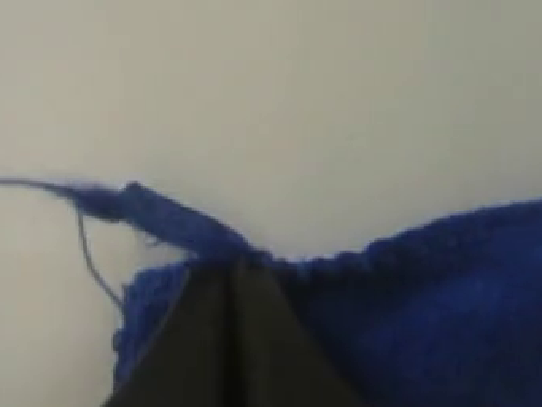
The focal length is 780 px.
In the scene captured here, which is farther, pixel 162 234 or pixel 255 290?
pixel 162 234

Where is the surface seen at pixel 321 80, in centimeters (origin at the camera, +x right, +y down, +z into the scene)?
(0.9, -2.1, 13.4)

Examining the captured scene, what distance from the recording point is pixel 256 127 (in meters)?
0.134

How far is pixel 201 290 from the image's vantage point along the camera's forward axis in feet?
0.348

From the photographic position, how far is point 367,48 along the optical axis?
134mm

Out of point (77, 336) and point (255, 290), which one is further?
point (77, 336)

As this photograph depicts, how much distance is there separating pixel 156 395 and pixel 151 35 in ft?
0.238

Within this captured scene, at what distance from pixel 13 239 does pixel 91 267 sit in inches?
0.57

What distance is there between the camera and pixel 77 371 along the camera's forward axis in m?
0.134

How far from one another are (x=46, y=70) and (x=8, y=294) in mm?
39

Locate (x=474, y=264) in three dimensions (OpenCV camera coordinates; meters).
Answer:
(0.033, 0.010, 0.132)

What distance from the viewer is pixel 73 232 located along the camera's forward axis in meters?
0.135

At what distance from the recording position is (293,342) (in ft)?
0.308

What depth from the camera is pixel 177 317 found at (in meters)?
0.099

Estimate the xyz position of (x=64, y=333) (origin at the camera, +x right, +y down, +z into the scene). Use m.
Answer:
(-0.035, 0.022, 0.134)

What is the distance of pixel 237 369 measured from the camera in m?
0.095

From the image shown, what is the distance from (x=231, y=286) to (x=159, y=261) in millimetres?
30

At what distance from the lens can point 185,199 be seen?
13.4 cm

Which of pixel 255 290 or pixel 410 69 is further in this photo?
pixel 410 69
